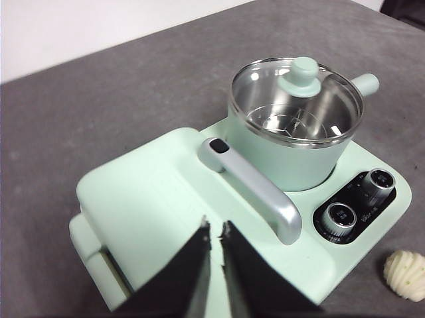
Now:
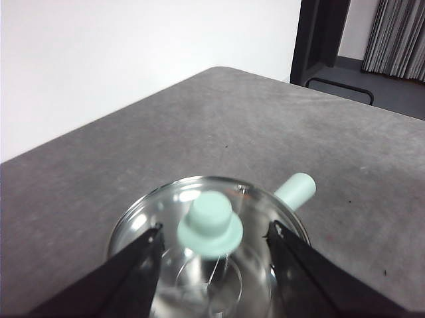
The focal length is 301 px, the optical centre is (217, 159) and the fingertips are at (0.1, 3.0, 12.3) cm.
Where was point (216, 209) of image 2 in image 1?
[308, 65]
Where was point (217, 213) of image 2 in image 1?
[308, 67]
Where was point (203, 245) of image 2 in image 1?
[294, 89]
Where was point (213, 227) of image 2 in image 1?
[304, 76]
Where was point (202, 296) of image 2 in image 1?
[280, 133]
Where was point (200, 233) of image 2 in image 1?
[292, 82]
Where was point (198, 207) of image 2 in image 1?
[296, 62]
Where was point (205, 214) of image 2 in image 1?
[300, 67]
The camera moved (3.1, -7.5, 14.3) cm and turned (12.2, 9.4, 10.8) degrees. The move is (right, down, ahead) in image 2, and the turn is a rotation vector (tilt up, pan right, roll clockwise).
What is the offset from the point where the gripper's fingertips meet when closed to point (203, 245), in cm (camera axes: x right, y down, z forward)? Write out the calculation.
In image 1: (294, 89)
Lens distortion: small
Without the rotation = (294, 89) rotated by (-12.2, -9.4, -10.8) degrees = (234, 147)
Shift in y = 147 - 245 = -98 px
Pixels from centre = 147 - 159 = -12 px
Depth = (focal length * move down - pixels from centre * move ahead) / shift = (301 * (-7.5) - (-12) * 14.3) / (-98) = (-2257.5 - (-171.6)) / (-98) = -2085.9 / (-98) = 21.3 cm
Right of the camera = (x - centre x) * depth / focal length = (203 - 217) * 21.3 / 301 = -1.0 cm
Down from the camera = (y - centre y) * depth / focal length = (245 - 159) * 21.3 / 301 = 6.1 cm
From the fingertips = (right, down, depth) - fingertips = (-1.0, 6.1, 21.3) - (0.1, 3.0, 12.3) = (-1.1, 3.1, 9.0) cm
Between the fingers? no
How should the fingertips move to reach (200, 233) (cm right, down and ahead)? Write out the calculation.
In image 1: (292, 82)
Lens distortion: small
Without the rotation = (292, 82) rotated by (-12.2, -9.4, -10.8) degrees = (231, 141)
Shift in y = 141 - 233 = -92 px
Pixels from centre = 141 - 159 = -18 px
Depth = (focal length * move down - pixels from centre * move ahead) / shift = (301 * (-7.5) - (-18) * 14.3) / (-92) = (-2257.5 - (-257.4)) / (-92) = -2000.1 / (-92) = 21.7 cm
Right of the camera = (x - centre x) * depth / focal length = (200 - 217) * 21.7 / 301 = -1.2 cm
Down from the camera = (y - centre y) * depth / focal length = (233 - 159) * 21.7 / 301 = 5.3 cm
From the fingertips = (right, down, depth) - fingertips = (-1.2, 5.3, 21.7) - (0.1, 3.0, 12.3) = (-1.3, 2.3, 9.4) cm
Between the fingers? no
